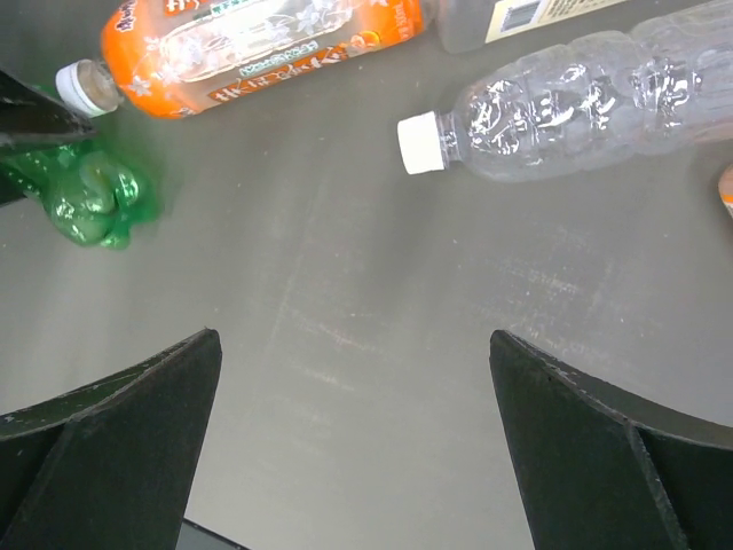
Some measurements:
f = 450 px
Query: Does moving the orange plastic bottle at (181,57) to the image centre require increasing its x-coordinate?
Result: Yes.
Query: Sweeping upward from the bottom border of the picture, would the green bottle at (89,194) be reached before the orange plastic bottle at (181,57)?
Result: Yes.
